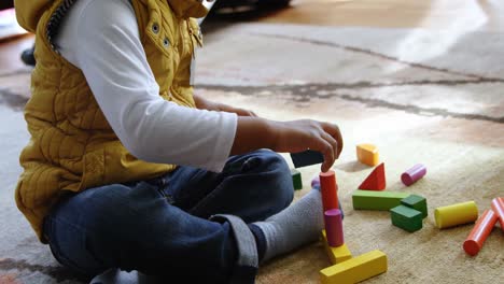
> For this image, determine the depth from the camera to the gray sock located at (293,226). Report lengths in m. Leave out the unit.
1.51
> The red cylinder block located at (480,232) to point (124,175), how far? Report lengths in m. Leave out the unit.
0.53
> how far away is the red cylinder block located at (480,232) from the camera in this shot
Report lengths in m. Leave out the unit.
1.44
